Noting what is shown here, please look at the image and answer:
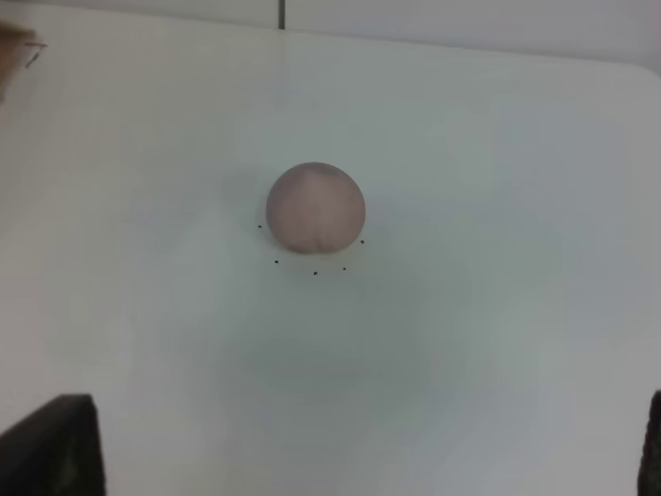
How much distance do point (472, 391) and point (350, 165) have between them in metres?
0.219

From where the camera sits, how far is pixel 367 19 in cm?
70.9

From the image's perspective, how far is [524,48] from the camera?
713mm

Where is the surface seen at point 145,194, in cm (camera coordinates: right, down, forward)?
(-13.8, -4.0, 54.8)

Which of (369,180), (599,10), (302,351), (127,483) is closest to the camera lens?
(127,483)

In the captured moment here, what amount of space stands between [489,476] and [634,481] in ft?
0.266

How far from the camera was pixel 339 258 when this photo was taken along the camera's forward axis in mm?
510

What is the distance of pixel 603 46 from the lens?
0.705 m

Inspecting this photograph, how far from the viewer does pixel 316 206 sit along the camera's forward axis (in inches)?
18.92

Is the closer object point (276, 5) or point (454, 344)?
point (454, 344)

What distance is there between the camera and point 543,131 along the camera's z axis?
2.033 ft

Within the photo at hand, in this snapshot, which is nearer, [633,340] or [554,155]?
[633,340]

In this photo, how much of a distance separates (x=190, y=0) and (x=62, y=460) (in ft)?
2.219

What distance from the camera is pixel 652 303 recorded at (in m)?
0.492

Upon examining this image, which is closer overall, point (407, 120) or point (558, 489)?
point (558, 489)

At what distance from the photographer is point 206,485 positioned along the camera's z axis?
1.294 feet

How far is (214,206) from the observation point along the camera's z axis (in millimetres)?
543

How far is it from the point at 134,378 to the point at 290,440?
0.337 feet

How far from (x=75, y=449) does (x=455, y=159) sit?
512 mm

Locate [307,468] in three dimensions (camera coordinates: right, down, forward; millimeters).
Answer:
(-13, 122, 403)

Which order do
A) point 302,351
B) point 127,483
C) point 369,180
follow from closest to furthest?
1. point 127,483
2. point 302,351
3. point 369,180

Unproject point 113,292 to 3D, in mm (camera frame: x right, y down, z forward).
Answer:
(-143, 29, 484)

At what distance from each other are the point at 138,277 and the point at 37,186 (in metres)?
0.124
